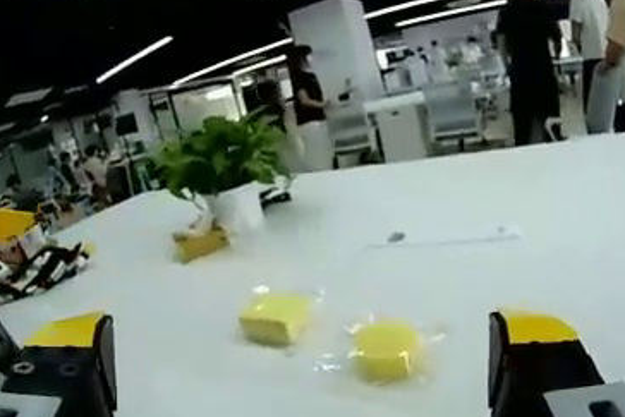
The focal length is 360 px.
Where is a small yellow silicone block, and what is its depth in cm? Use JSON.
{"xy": [277, 316], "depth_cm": 46.9}
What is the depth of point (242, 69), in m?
5.66
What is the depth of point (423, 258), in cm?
59.3
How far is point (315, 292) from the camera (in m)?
0.58
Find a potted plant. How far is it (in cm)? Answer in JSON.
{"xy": [217, 165], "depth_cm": 83.0}
